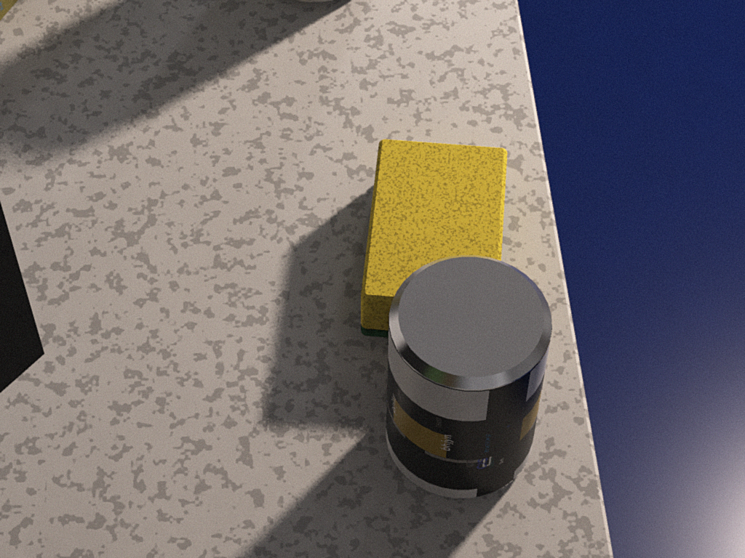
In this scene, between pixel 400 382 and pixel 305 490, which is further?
pixel 305 490

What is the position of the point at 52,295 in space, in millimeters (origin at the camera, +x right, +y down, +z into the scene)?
(-172, 9, 868)

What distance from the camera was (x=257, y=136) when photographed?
0.934m

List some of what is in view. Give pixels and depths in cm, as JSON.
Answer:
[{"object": "sponge", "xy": [428, 216], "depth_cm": 85.5}]

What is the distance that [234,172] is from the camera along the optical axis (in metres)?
0.919

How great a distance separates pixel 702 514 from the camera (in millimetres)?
1799

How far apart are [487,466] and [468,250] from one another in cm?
12.7

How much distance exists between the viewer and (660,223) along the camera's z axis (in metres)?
2.038

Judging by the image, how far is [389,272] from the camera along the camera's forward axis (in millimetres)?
833

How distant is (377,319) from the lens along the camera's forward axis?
839 mm

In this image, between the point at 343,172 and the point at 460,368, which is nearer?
the point at 460,368

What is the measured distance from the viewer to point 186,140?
3.059 feet

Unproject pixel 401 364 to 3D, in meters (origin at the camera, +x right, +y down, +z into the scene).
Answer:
(0.013, 0.038, 0.725)

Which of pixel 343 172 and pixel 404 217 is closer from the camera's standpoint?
pixel 404 217

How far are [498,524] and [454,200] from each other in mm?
178

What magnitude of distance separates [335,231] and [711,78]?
1.396 metres

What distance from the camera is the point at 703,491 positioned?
5.956 ft

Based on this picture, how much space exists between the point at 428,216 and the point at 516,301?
0.134 meters
